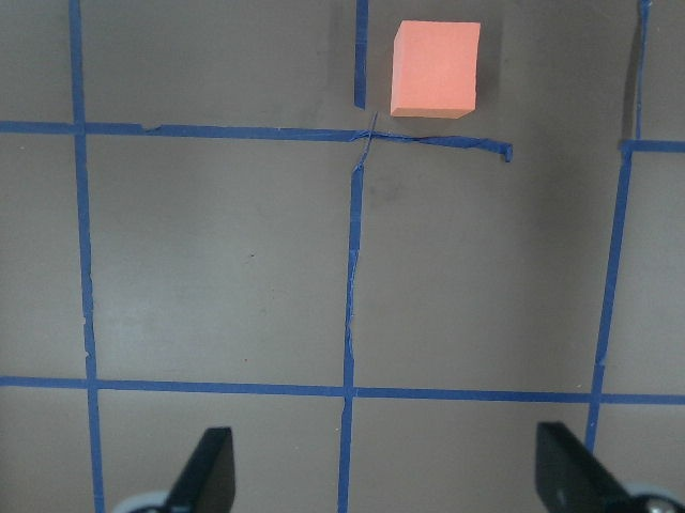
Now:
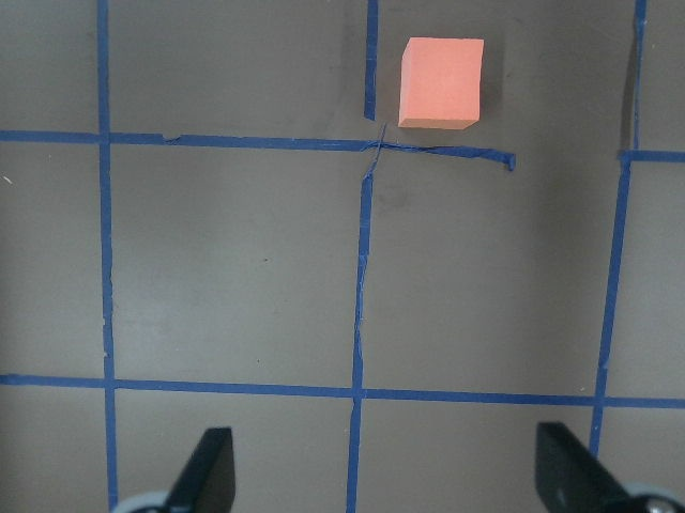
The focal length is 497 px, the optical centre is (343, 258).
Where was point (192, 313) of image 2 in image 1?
[176, 311]
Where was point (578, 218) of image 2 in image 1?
[577, 211]
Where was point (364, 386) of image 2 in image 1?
[355, 384]
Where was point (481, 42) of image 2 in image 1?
[477, 25]
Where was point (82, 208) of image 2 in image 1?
[59, 203]
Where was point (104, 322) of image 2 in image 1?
[84, 321]
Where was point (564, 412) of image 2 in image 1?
[561, 409]
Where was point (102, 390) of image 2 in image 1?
[84, 391]
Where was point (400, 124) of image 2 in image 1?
[392, 113]
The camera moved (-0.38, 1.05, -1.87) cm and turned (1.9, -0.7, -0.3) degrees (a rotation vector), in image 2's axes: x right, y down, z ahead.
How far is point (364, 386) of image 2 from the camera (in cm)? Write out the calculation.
In image 1: (355, 384)
Lens distortion: small
With the camera's turn undone = (355, 384) rotated by (-1.9, 0.7, 0.3) degrees = (361, 402)
Parallax in y = 402 − 386 = 16 px
Pixels from centre = 402 − 258 = 144 px
Depth = (focal length × move down − pixels from centre × move ahead) / parallax = (497 × 1.05 − 144 × (-1.87)) / 16 = (521.85 − (-269.28)) / 16 = 791.13 / 16 = 49.4 cm
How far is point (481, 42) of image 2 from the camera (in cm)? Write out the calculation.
In image 1: (477, 25)
Lens distortion: small
With the camera's turn undone = (477, 25) rotated by (-1.9, 0.7, 0.3) degrees = (483, 45)
Parallax in y = 45 − 42 = 3 px, too small to triangulate
Depth by eye ≈ 38.7 cm
